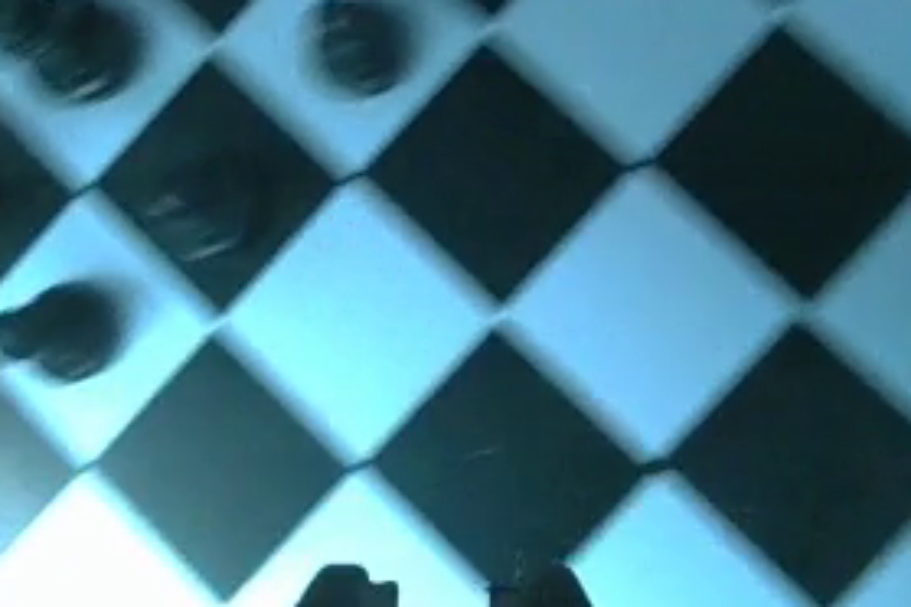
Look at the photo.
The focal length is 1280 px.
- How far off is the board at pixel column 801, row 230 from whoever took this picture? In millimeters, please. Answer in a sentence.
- In camera coordinates, the board at pixel column 801, row 230 has a depth of 190 mm.
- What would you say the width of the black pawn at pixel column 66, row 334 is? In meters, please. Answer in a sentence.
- The estimated width of the black pawn at pixel column 66, row 334 is 0.018 m.
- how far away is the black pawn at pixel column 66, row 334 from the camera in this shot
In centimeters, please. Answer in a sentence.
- The z-distance from the camera to the black pawn at pixel column 66, row 334 is 19.9 cm.
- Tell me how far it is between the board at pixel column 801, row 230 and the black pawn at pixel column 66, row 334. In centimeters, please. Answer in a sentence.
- The 3D distance between the board at pixel column 801, row 230 and the black pawn at pixel column 66, row 334 comes to 11.3 cm.
